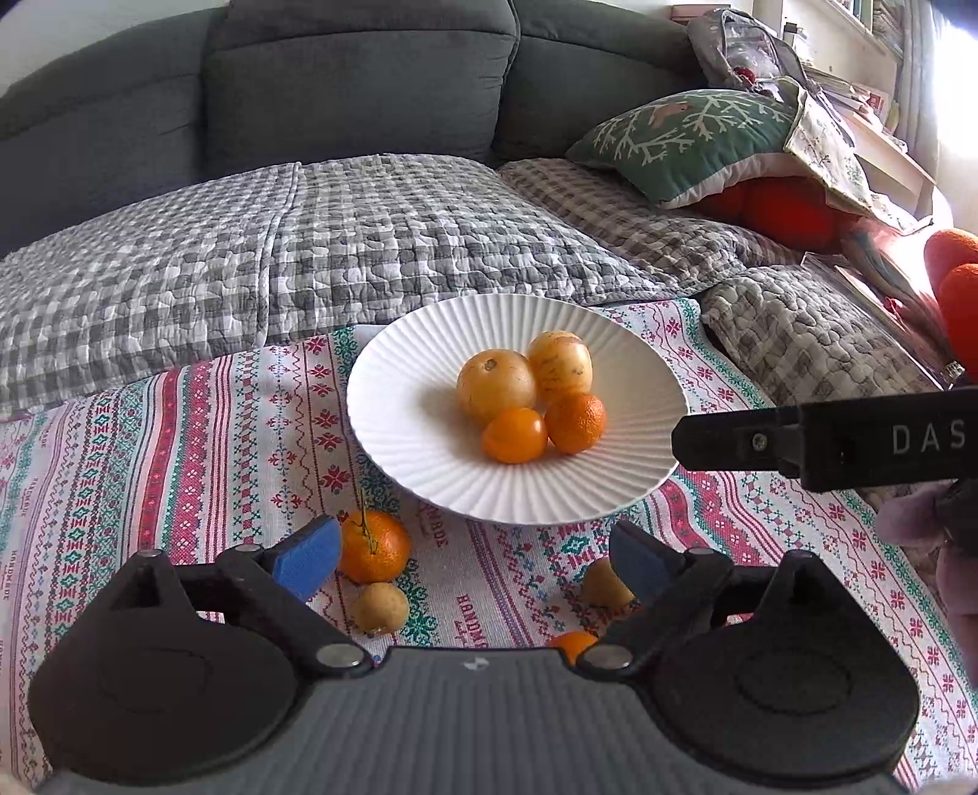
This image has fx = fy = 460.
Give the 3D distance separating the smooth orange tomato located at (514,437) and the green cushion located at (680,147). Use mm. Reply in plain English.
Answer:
~465 millimetres
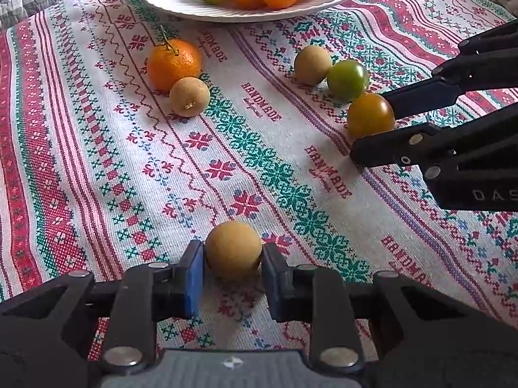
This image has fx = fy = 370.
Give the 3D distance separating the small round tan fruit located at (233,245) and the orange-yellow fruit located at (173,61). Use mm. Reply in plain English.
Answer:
~139 millimetres
